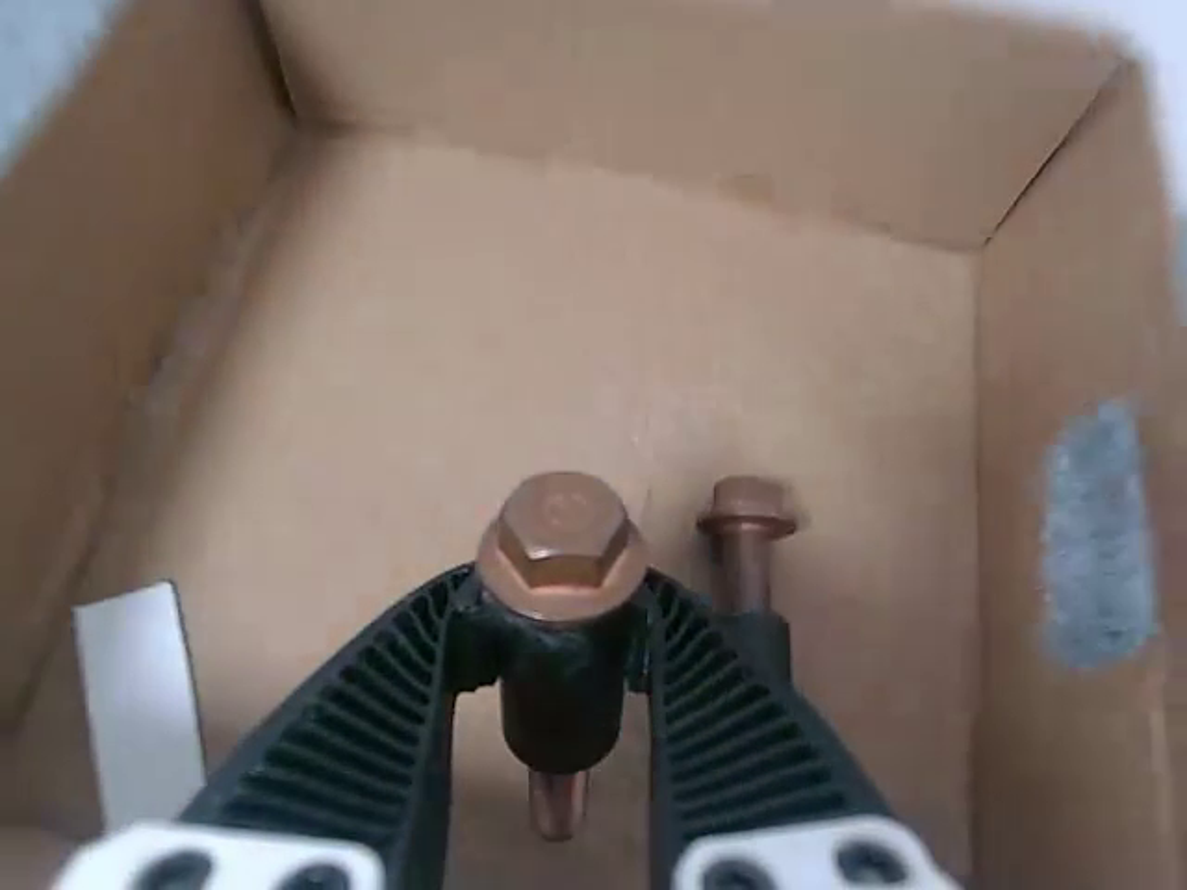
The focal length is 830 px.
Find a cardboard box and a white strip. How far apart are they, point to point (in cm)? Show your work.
Cardboard box: at (611, 73), depth ≈ 19.1 cm
White strip: at (132, 705), depth ≈ 16.1 cm
Gap across the image ≈ 16.3 cm
Depth gap = 19.1 - 16.1 = 3.0 cm
Total distance = sqrt(gap across the image^2 + depth gap^2) = sqrt(16.3^2 + 3.0^2) = 16.6 cm
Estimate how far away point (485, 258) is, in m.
0.215
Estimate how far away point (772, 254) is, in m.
0.225
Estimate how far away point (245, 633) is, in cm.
17.0
